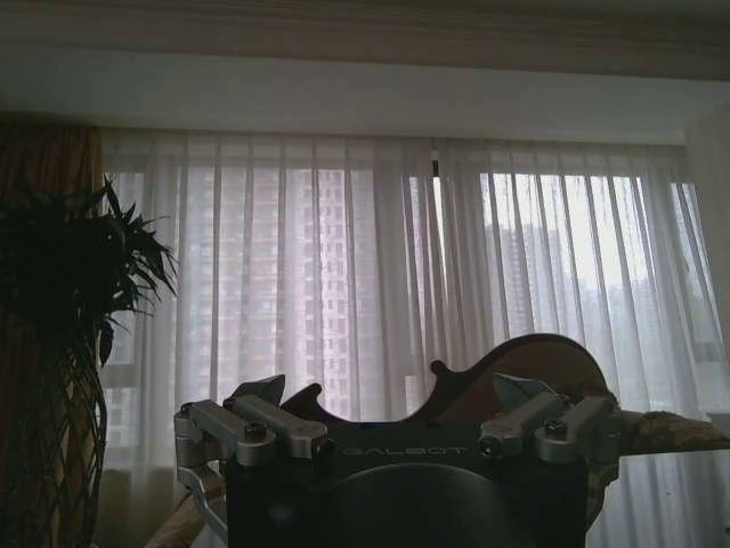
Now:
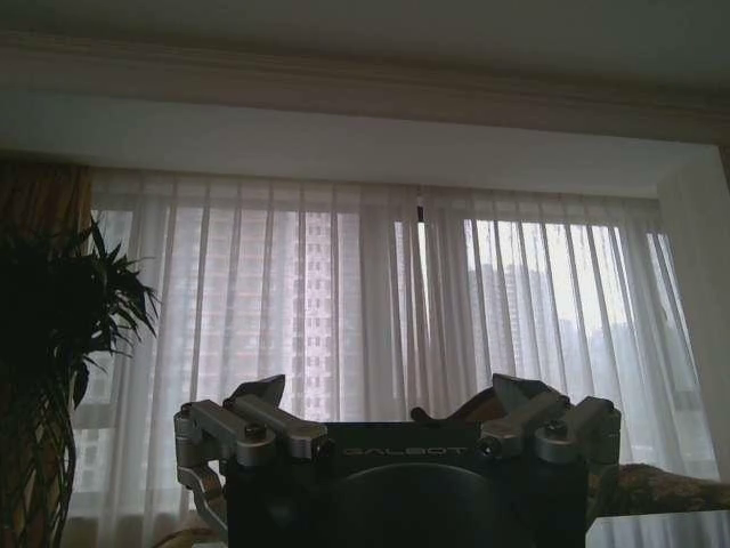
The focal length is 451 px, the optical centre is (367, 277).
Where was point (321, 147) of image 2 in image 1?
[333, 99]
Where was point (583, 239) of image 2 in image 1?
[604, 190]
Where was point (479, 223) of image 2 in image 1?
[496, 176]
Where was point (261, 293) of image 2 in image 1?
[274, 258]
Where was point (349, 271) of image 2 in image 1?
[364, 228]
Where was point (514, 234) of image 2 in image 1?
[532, 187]
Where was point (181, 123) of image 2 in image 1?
[189, 77]
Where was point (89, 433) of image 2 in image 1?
[116, 392]
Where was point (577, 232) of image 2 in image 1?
[598, 183]
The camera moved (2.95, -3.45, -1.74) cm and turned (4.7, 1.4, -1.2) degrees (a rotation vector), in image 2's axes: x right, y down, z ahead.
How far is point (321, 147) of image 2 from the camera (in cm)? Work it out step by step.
Match in image 1: (333, 99)
Lens distortion: small
Corrected for the turn = (333, 99) rotated by (-4.7, -1.4, 1.2) degrees = (326, 139)
Disparity in y = 139 − 147 = -8 px, too small to triangulate
Depth ≈ 229.1 cm
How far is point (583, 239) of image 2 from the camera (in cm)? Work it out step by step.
Match in image 1: (604, 190)
Lens distortion: small
Corrected for the turn = (604, 190) rotated by (-4.7, -1.4, 1.2) degrees = (589, 233)
Disparity in x = 589 − 583 = 6 px, too small to triangulate
Depth ≈ 303.4 cm
